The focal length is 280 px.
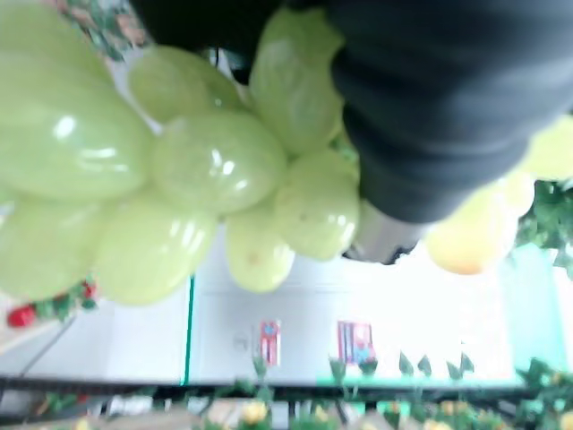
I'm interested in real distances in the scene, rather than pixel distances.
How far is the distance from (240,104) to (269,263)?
0.169 feet

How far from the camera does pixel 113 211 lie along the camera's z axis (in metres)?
0.074

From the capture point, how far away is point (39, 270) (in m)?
0.071

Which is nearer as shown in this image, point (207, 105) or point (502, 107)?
point (502, 107)

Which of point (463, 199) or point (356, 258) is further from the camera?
point (356, 258)

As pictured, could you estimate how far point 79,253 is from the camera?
0.073 m

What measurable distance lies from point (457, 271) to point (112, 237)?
113mm

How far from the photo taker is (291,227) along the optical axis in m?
0.078

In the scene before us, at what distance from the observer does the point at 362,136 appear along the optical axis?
62 millimetres

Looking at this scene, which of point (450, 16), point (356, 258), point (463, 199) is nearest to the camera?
point (450, 16)

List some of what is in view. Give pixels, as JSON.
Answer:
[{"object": "grapes", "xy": [206, 162]}]

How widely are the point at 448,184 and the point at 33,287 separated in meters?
0.105

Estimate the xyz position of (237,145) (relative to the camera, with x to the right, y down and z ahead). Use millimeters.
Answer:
(-14, -21, 68)

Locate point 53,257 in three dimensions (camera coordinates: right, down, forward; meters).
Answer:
(-0.061, 0.007, 0.071)

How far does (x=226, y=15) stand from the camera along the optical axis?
77 mm

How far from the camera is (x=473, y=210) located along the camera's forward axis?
9.1 centimetres

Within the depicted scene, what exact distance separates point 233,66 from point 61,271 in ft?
0.259

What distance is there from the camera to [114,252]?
7.4 cm
